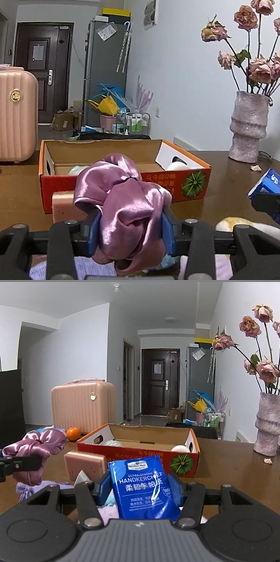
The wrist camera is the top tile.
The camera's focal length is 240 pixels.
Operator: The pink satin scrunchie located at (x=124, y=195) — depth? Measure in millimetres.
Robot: about 133 mm
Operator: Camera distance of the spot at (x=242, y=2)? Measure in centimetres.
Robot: about 99.4 cm
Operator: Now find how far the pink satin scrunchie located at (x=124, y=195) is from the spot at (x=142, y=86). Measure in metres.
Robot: about 2.428 m
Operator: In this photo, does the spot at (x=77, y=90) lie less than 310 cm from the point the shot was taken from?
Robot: no
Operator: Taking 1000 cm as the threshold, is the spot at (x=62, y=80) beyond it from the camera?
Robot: no
